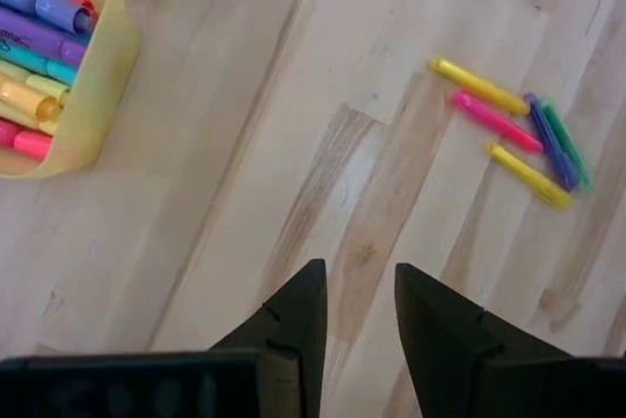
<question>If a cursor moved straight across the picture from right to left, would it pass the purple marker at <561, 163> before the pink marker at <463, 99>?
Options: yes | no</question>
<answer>yes</answer>
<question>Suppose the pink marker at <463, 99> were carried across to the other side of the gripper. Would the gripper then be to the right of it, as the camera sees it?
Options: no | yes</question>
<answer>yes</answer>
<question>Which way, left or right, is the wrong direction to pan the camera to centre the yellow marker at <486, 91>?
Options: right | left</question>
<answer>left</answer>
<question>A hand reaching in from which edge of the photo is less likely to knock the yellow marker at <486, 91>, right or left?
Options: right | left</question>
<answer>left</answer>
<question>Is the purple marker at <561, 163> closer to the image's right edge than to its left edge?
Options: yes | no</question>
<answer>yes</answer>
